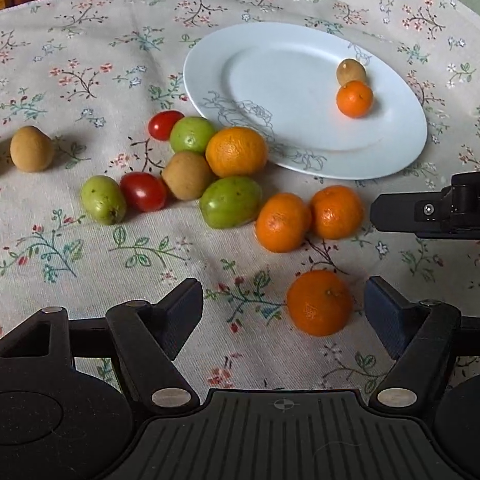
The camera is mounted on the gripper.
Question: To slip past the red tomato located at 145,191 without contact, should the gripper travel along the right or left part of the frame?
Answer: Right.

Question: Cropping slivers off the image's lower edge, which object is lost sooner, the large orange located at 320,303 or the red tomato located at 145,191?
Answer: The large orange.

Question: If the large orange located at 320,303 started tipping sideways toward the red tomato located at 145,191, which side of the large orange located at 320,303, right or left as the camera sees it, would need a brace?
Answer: Left.

